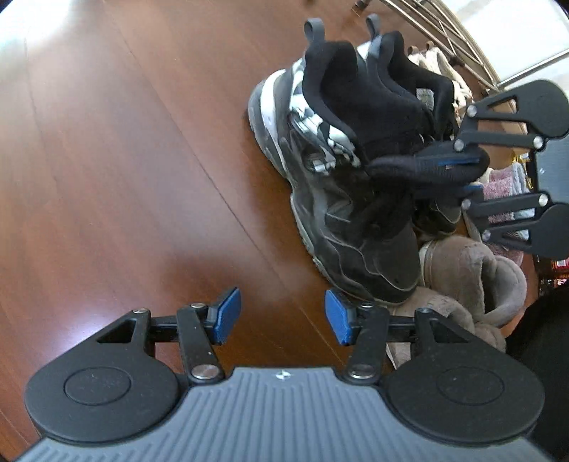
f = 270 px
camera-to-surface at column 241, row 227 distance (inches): 9.9
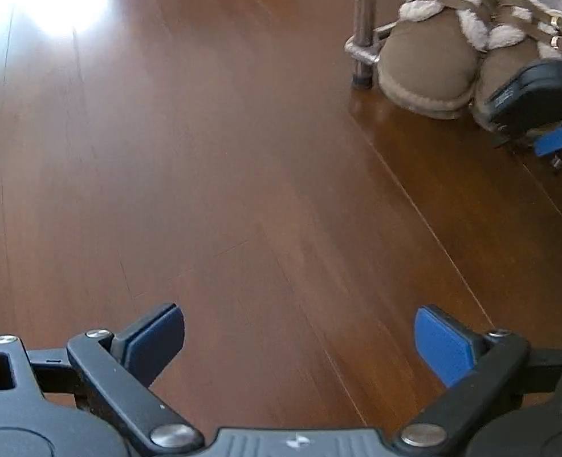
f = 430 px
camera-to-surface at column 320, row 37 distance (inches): 21.0
